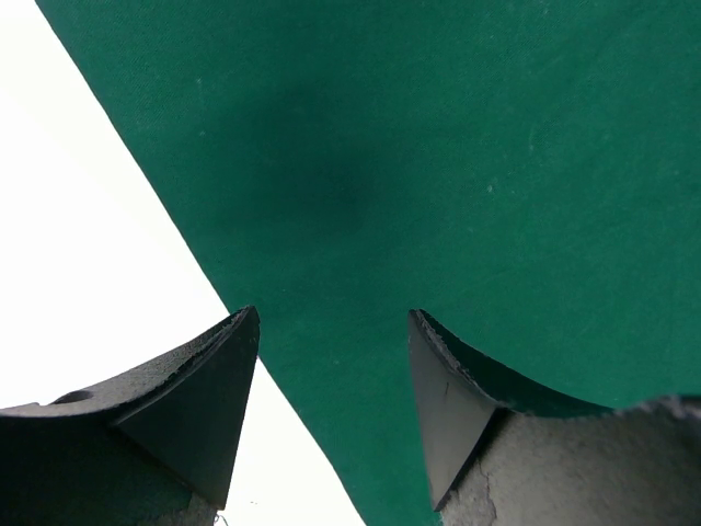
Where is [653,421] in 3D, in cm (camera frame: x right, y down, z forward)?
(2.5, 1.3, 3.5)

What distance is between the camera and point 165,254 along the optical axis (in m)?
0.19

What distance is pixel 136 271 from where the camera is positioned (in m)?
0.19

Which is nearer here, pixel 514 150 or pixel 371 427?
pixel 514 150

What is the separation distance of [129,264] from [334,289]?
0.302 feet

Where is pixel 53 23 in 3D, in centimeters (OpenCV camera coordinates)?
(-10.2, -8.4, 14.7)

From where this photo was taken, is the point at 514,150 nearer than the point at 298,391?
Yes

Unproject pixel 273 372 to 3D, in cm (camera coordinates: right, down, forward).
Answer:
(-3.9, 5.4, 22.3)

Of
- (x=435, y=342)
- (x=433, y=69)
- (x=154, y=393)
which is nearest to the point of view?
(x=154, y=393)

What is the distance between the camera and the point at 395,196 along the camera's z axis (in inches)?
7.36

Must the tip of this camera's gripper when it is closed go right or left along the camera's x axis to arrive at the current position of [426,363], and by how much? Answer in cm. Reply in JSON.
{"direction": "right", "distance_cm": 2.6}

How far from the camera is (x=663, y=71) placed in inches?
6.87

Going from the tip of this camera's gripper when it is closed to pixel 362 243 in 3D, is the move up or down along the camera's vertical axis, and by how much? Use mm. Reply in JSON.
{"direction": "up", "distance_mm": 28}

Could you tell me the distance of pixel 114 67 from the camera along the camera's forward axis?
0.506 ft

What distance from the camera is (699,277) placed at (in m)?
0.22

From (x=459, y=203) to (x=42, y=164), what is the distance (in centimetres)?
17.2

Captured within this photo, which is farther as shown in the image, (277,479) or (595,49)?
(277,479)

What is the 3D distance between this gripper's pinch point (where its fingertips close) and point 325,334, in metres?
0.07

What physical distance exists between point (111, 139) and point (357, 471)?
8.85 inches

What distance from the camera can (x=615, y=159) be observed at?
0.621 feet

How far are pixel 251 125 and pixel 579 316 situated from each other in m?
0.19

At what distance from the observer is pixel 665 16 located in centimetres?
16.6

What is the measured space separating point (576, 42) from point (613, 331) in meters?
0.15

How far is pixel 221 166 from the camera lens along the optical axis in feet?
0.57

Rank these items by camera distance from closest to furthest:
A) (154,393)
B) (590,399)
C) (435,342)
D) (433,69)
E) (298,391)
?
(154,393) < (435,342) < (433,69) < (298,391) < (590,399)

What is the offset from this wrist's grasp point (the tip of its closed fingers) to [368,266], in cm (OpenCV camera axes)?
(1.4, -1.8, 5.2)
